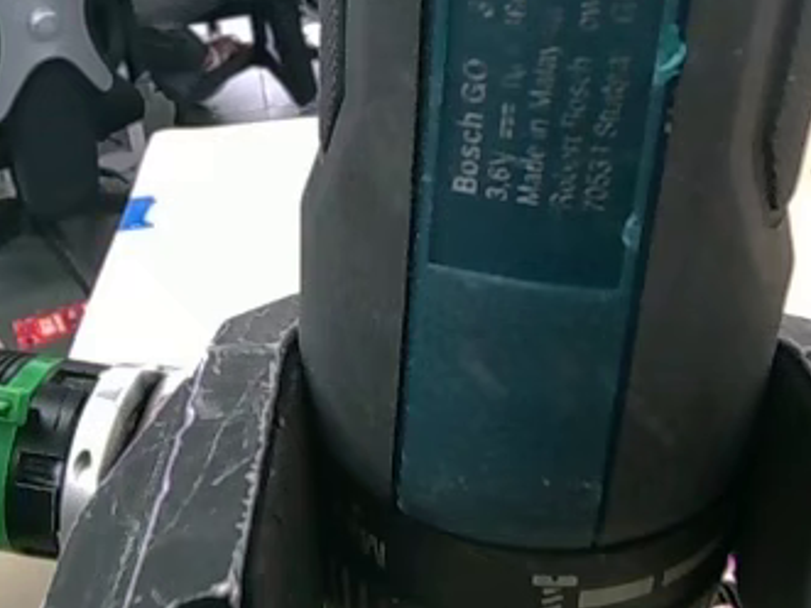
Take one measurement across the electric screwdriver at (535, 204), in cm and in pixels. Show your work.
Physical span ≈ 3.2 cm
Endpoints: (307, 194), (784, 215)
Span in the image = √((784 − 307)² + (215 − 194)²) = 477 px
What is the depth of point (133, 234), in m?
0.542
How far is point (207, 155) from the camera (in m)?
0.636
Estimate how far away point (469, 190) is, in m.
0.061
